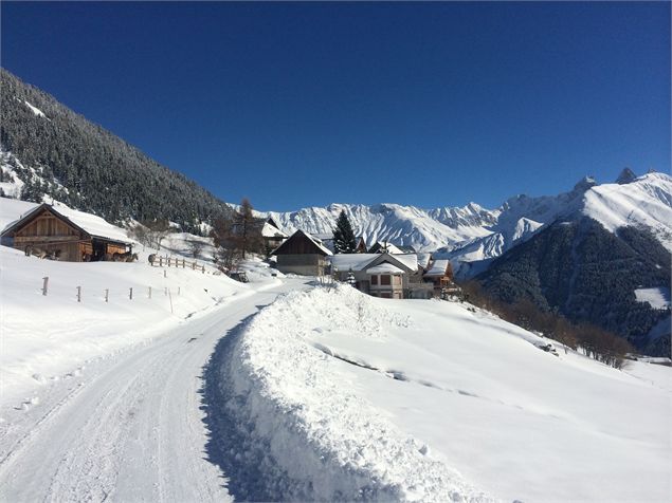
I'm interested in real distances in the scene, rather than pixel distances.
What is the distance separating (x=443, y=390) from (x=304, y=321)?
1244 centimetres

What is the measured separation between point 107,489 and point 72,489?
563mm

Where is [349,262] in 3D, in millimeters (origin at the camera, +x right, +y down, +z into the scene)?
(2217, 1790, 72438)

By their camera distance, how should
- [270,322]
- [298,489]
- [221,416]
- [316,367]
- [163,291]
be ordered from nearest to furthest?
[298,489], [221,416], [316,367], [270,322], [163,291]

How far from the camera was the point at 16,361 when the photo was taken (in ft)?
47.5

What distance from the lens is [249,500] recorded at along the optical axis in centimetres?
720

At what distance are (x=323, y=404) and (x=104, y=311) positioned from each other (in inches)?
746

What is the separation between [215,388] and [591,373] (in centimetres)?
3003

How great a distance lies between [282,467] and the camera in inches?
316

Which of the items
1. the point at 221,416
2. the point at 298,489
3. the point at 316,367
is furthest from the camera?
the point at 316,367

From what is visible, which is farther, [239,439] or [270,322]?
[270,322]

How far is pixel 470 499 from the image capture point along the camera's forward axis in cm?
664

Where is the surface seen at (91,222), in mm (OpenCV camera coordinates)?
(-33714, -4014, 62000)

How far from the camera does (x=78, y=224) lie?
180ft

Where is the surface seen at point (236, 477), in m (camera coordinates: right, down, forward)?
(-1.75, 3.97, 7.89)

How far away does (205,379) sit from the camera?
1416 centimetres

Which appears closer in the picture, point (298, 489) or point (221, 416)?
point (298, 489)

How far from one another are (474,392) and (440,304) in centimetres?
3338

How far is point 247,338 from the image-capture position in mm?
18219

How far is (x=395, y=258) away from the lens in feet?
224

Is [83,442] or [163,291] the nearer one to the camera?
[83,442]

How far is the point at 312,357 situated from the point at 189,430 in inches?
332

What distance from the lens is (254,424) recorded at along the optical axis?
9.98m
